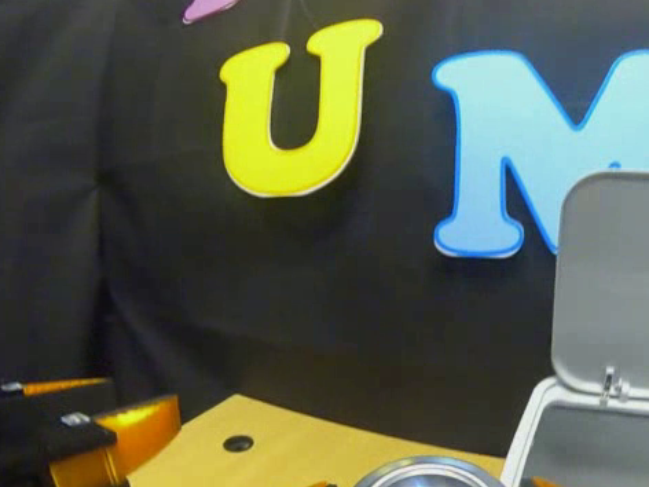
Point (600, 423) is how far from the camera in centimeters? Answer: 27.4 centimeters
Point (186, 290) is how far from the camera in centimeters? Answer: 80.3 centimeters
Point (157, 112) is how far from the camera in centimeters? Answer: 77.8 centimeters
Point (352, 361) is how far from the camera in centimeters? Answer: 64.8 centimeters
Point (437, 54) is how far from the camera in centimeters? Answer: 53.5 centimeters
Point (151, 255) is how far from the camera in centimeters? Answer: 82.0 centimeters
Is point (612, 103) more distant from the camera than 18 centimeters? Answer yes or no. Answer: Yes
